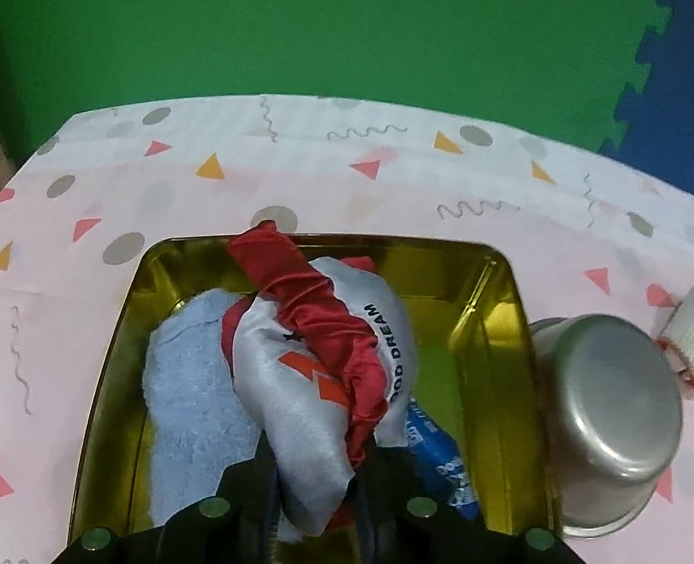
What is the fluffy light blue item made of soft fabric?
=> Towel
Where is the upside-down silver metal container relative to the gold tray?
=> To the right of it
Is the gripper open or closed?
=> The gripper is closed on the shiny red and white fabric item.
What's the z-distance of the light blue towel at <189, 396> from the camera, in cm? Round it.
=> 14
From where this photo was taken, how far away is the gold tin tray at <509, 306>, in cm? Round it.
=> 17
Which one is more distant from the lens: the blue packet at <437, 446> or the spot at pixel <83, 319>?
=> spot at pixel <83, 319>
